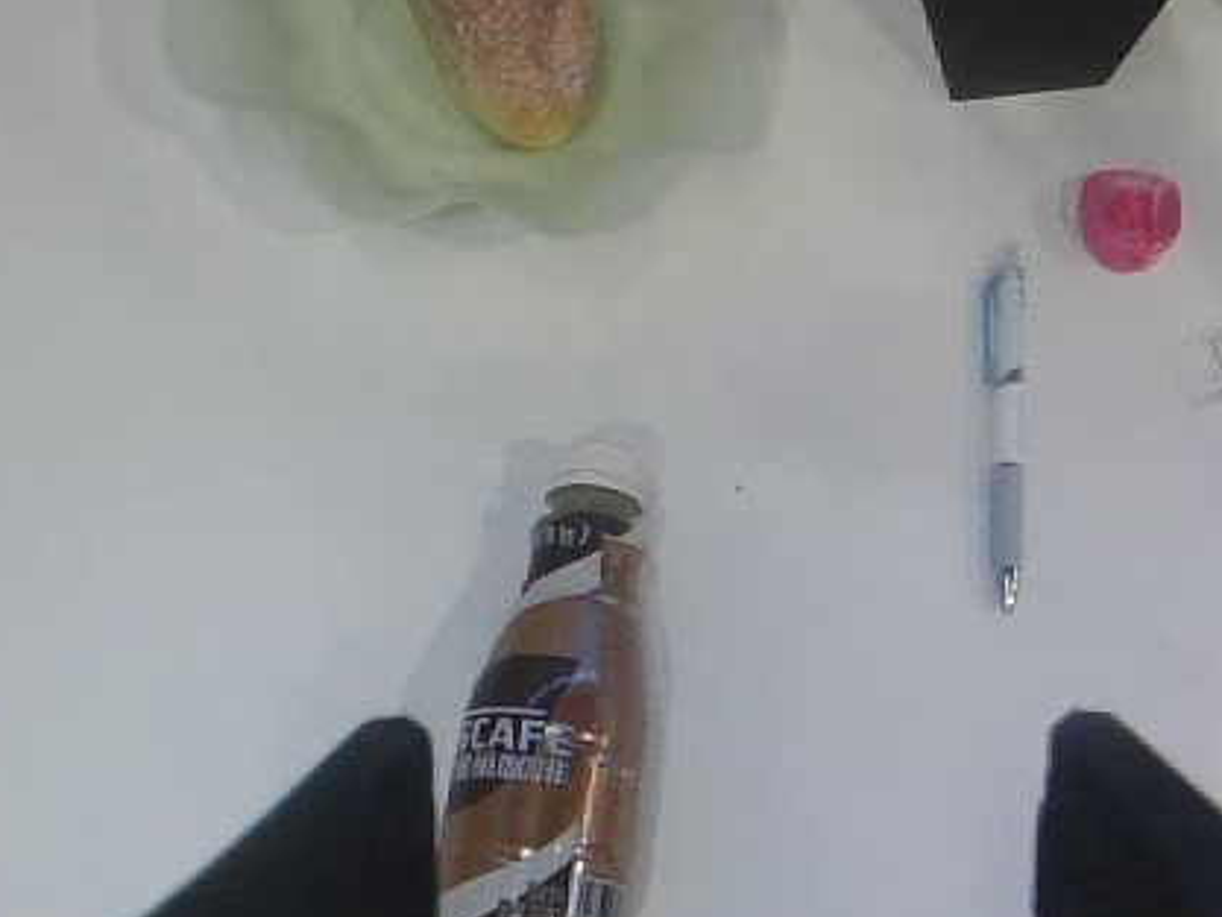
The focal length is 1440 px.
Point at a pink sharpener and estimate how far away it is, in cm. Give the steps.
Pixel: (1126, 209)
Edges: (1079, 221), (1179, 221)
Apparent size = 1179 − 1079 = 100 px
Real size ≈ 3.8 cm
Distance = focal length × real size ÷ apparent size = 1440 × 3.8 ÷ 100 = 54.7 cm
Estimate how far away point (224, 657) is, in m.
0.467
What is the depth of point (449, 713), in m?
0.474
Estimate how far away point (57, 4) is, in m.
0.536
